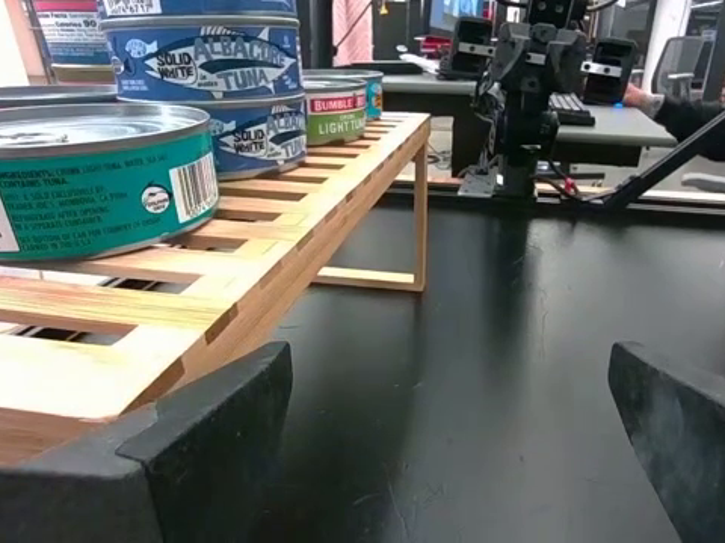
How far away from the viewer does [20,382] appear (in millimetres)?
95

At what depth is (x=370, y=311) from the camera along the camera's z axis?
0.456m

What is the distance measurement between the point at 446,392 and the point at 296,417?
10.5 cm

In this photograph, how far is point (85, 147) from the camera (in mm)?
134

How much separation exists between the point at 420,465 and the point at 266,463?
21.3cm

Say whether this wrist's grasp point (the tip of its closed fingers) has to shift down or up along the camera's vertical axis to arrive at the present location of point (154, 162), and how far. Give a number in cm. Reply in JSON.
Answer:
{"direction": "up", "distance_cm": 5.2}

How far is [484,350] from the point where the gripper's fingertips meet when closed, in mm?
294

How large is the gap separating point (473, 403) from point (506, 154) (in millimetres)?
443

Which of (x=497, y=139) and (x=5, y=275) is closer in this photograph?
(x=5, y=275)

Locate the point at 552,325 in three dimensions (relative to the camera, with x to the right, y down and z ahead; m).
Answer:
(0.167, 0.047, 0.417)

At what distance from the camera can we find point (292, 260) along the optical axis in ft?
0.504

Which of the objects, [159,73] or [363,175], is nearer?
[159,73]

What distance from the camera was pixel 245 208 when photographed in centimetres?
18.8

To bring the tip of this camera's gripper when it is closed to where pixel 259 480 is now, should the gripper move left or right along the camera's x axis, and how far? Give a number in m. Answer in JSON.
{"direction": "left", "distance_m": 0.039}

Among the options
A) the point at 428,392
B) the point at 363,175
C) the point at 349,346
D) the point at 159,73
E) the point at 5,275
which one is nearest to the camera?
the point at 5,275

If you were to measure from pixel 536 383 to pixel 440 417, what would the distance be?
81mm

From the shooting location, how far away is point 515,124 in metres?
0.636

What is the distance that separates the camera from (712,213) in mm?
628

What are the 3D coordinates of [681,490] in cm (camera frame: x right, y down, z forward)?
(5.5, 3.8, 7.8)

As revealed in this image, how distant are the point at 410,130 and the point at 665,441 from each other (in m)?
0.301

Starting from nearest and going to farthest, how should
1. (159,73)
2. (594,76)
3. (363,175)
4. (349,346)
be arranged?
1. (159,73)
2. (363,175)
3. (349,346)
4. (594,76)

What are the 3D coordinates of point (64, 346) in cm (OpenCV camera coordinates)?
(-6.1, 1.5, 10.6)

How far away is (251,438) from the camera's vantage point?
0.086 metres

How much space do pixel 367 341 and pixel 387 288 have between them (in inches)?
3.75

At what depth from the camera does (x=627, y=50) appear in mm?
466

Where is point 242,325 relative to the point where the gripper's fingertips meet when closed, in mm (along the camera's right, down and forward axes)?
(-50, -7, 17)
